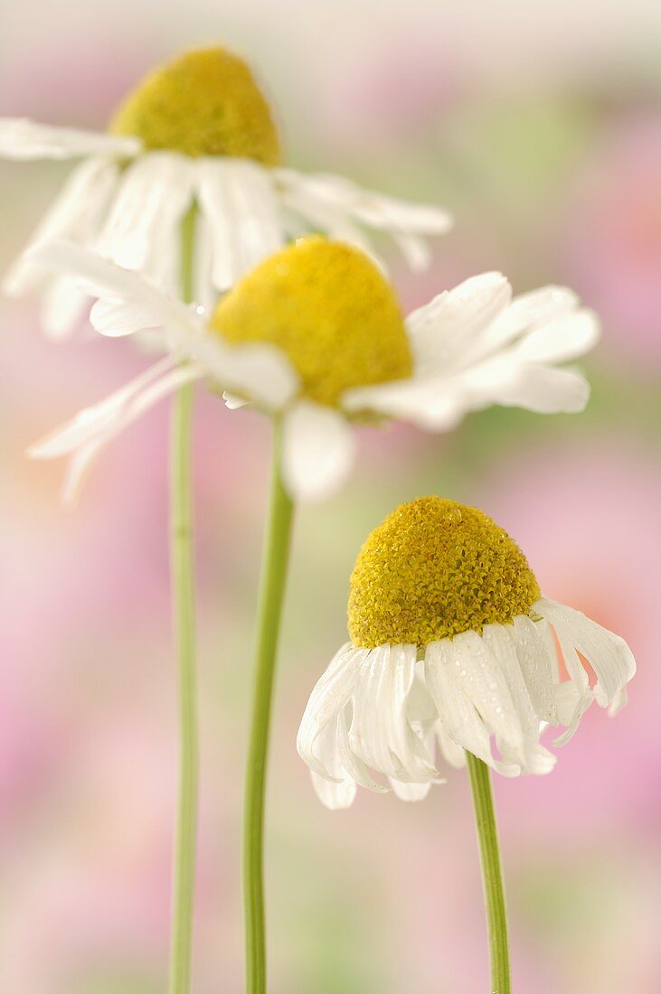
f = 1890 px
The depth of the drooping white petal at (175,323) is 3 in.
